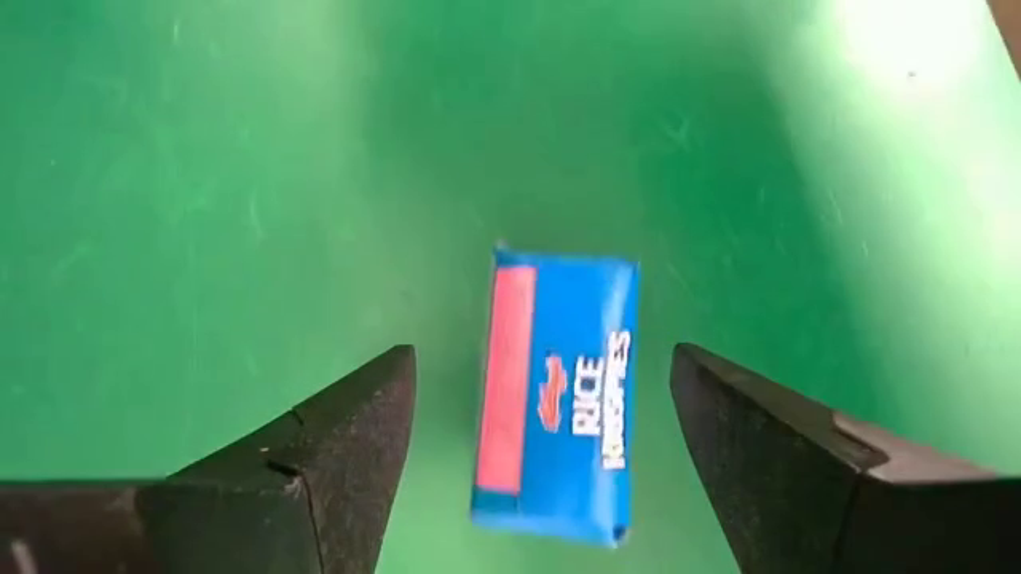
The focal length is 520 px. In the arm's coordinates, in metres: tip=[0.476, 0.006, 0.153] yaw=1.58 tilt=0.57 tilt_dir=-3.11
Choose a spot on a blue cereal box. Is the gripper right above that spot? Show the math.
Blue cereal box: pixel (551, 488)
Where the gripper would land: (554, 376)
Error right in the picture ≈ -0.001 m
Error up in the picture ≈ -0.026 m
Picture right, in the arm's axes = (cos(yaw), sin(yaw)) = (cos(1.58), sin(1.58)) = (-0.009, 1.000)
Picture up, in the arm's axes = (-sin(yaw), cos(yaw)) = (-1.000, -0.009)
Move = error right × picture right + error up × picture up = -0.001 × (-0.009, 1.000) + (-0.026) × (-1.000, -0.009) = (0.026, -0.001) m
Goal = tip + move = (0.476, 0.006) + (0.026, -0.001) = (0.502, 0.005) m
Distance to move = √(0.026² + (-0.001)²) = 0.026 m
Lined up (within 0.02 m)? 0.026 ≥ 0.02, so no
